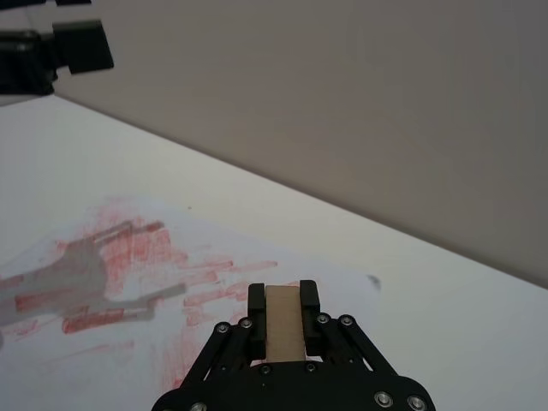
<question>What's the camera depth reading for the spot at pixel column 124, row 59, in m? Digits only.</question>
<answer>0.461</answer>
<question>Tell me the distance between the camera and the spot at pixel column 76, row 169. Use m. Digits only.</question>
<answer>0.415</answer>
<question>What distance separates the spot at pixel column 487, row 329 from the camera, in m? Digits only.</question>
<answer>0.256</answer>
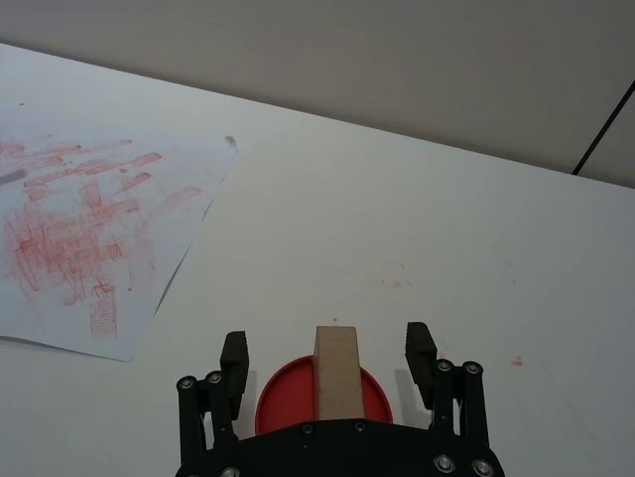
<question>What's the camera depth reading for the spot at pixel column 337, row 111, in m? Digits only.</question>
<answer>0.389</answer>
<question>Tell me the distance between the camera and the spot at pixel column 502, row 107. Use m. Digits only.</question>
<answer>0.340</answer>
<question>What distance separates the spot at pixel column 55, row 296 from the camera, in m? Digits only.</question>
<answer>0.222</answer>
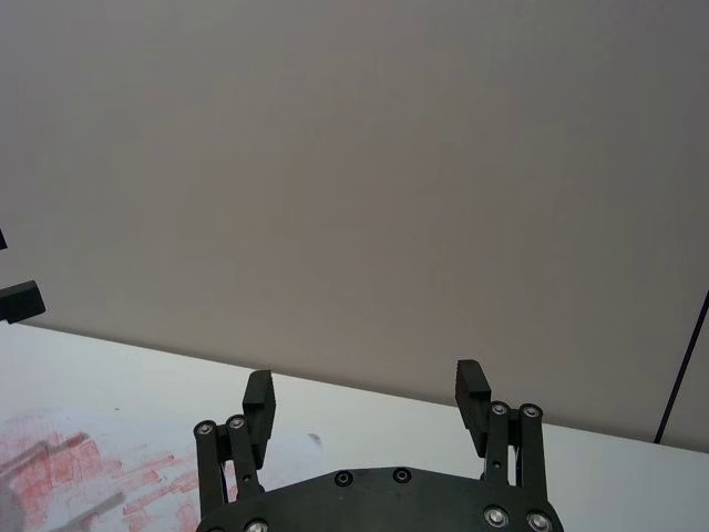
<question>What's the camera depth reading for the spot at pixel column 149, row 370, in m? Digits only.</question>
<answer>0.480</answer>
<question>Tell me the distance between the camera and the spot at pixel column 326, row 505. Use m. Digits only.</question>
<answer>0.094</answer>
<question>What distance separates the spot at pixel column 188, row 320 from the camera, in m? Digits only.</question>
<answer>0.493</answer>
